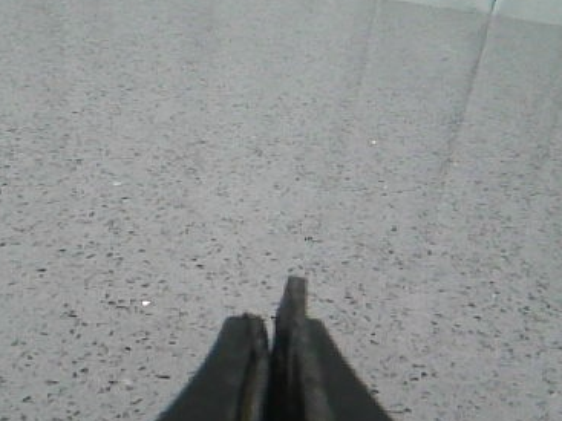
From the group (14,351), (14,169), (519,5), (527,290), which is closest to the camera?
(14,351)

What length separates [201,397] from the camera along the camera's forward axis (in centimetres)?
9.2

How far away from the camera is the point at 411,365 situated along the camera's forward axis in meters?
0.240

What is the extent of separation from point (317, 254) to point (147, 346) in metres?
0.086

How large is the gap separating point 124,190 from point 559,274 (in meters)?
0.182

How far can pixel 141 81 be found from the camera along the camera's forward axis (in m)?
0.437

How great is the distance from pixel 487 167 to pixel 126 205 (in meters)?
0.194

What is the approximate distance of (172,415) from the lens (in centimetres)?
8.7

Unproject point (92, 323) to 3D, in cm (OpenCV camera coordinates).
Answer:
(-5.9, 3.5, 23.5)

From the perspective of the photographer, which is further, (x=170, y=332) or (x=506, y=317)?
(x=506, y=317)

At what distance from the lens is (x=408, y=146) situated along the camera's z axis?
0.406 metres

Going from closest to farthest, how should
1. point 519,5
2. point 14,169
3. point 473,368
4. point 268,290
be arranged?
point 473,368 → point 268,290 → point 14,169 → point 519,5

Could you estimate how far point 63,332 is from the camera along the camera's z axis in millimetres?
229

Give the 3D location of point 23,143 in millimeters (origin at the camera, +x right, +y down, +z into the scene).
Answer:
(-117, -31, 341)

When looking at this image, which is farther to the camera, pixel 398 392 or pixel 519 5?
pixel 519 5

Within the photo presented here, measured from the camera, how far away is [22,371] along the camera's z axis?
8.37 inches

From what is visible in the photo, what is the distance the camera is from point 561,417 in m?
0.228

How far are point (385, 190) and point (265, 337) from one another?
241 mm

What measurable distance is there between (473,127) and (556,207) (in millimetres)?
99

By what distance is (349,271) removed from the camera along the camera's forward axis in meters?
0.283

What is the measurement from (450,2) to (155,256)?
0.570m

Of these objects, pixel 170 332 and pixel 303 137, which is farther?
pixel 303 137

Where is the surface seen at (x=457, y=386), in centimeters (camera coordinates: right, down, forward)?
(5.4, 5.4, 23.4)
